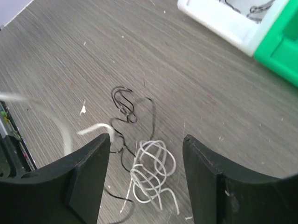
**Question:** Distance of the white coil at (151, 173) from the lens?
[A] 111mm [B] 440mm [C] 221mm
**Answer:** [C] 221mm

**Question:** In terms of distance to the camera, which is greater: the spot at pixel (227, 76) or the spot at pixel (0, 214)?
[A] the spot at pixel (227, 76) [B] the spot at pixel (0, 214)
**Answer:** [A] the spot at pixel (227, 76)

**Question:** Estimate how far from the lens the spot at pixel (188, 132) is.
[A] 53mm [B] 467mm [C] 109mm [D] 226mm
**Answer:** [D] 226mm

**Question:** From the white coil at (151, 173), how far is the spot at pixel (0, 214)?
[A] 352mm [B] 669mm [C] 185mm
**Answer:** [C] 185mm

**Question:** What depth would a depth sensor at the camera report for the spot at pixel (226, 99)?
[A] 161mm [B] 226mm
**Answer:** [B] 226mm

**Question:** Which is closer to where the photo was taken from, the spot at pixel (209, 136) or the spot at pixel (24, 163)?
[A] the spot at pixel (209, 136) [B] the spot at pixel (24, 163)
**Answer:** [A] the spot at pixel (209, 136)

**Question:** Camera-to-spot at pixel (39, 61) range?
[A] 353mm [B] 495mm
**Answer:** [A] 353mm

